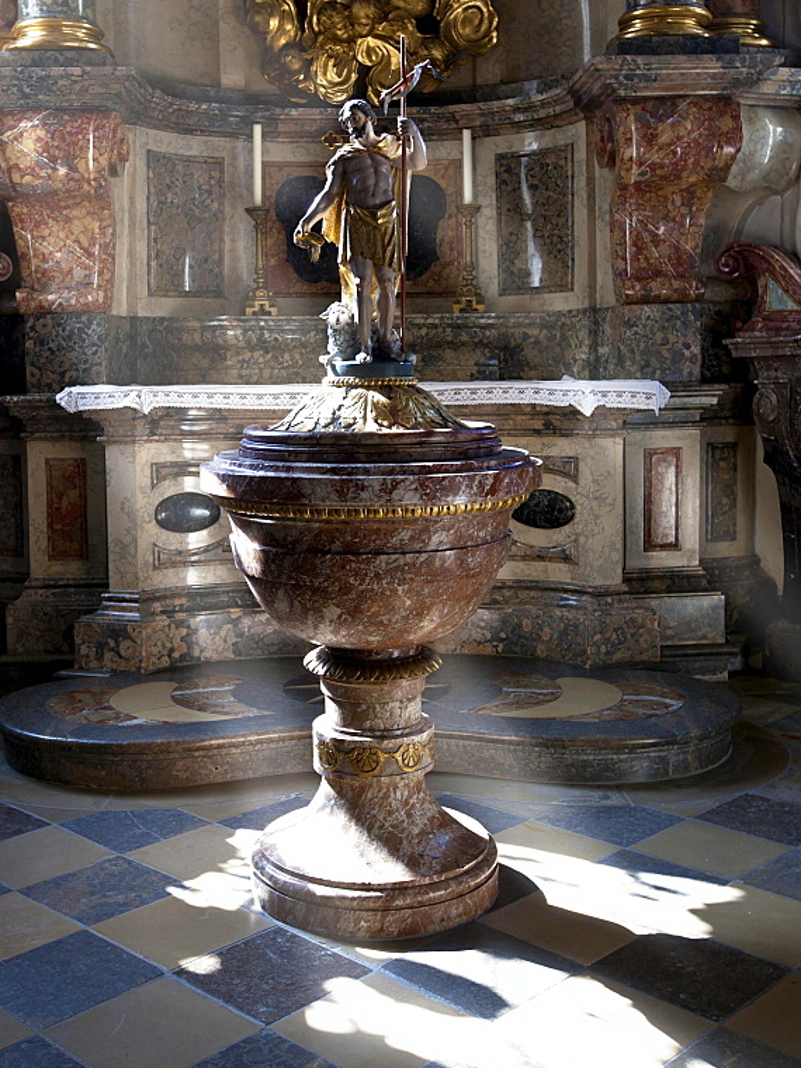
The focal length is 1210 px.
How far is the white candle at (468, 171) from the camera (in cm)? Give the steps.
Edge pixels: (467, 128), (468, 204)
Physical size ≈ 36.1 cm
Size in the image = √((468 − 467)² + (204 − 128)²) = 76 px
Distance from the camera = focal length × physical size / size in the image = 1210 × 36.1 / 76 = 574.8 cm
